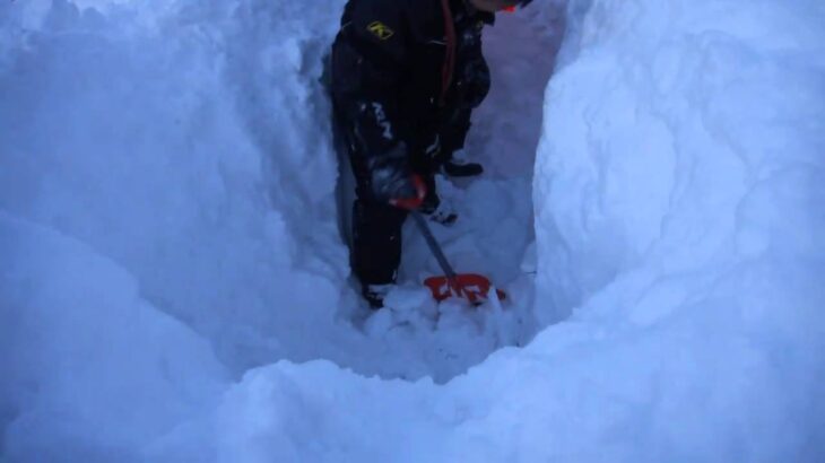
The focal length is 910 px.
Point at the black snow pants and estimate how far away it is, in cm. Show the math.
Location: (376, 212)
Opposite edges: (347, 102), (388, 282)
Size in the image = sqrt((388 - 347)^2 + (282 - 102)^2) = 185 px
True size: about 66.5 cm
Depth = focal length * true size / size in the image = 910 * 66.5 / 185 = 327.1 cm
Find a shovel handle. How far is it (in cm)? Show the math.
Location: (433, 245)
Opposite edges: (414, 210), (454, 280)
Size in the image = sqrt((454 - 414)^2 + (280 - 210)^2) = 81 px
True size: about 29.4 cm
Depth = focal length * true size / size in the image = 910 * 29.4 / 81 = 330.3 cm
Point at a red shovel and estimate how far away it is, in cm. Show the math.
Location: (450, 277)
Opposite edges: (410, 212), (479, 303)
Size in the image = sqrt((479 - 410)^2 + (303 - 212)^2) = 114 px
True size: about 41.8 cm
Depth = focal length * true size / size in the image = 910 * 41.8 / 114 = 333.7 cm
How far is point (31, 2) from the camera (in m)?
2.677
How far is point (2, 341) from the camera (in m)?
2.106
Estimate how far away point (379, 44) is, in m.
2.959
